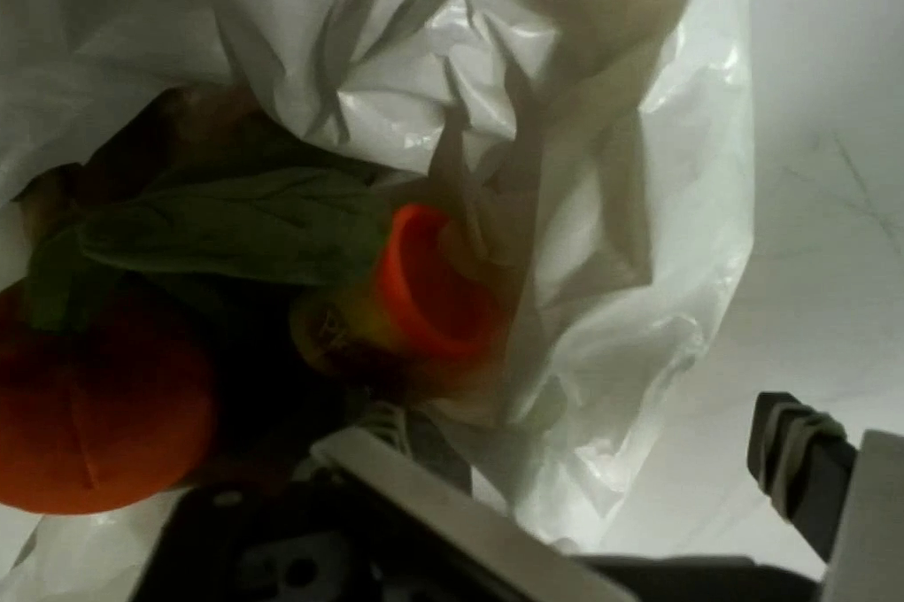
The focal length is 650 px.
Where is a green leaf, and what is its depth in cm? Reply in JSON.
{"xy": [234, 227], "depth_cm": 17.5}
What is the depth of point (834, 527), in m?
0.127
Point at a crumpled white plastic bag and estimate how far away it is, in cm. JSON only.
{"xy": [631, 213], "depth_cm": 15.2}
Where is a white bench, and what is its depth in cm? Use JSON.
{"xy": [879, 220], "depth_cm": 17.0}
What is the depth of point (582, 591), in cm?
7.5
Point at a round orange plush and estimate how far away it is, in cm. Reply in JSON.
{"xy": [64, 408], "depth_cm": 17.7}
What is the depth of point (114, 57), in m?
0.215
